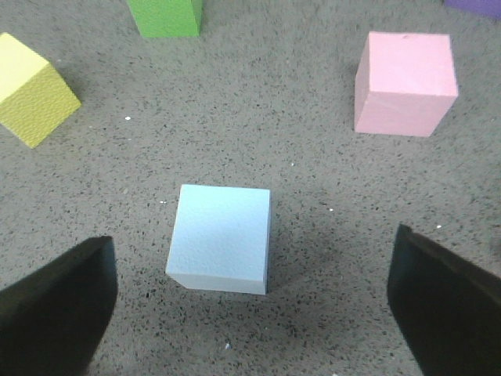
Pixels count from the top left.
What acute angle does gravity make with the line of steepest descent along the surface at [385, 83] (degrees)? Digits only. 90
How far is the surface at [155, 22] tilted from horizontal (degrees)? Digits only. 89
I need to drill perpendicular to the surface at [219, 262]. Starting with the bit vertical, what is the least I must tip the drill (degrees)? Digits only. 2
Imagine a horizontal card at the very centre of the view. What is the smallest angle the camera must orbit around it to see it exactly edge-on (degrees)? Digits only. 67
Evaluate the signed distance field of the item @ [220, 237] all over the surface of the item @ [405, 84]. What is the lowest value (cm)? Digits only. 10.8
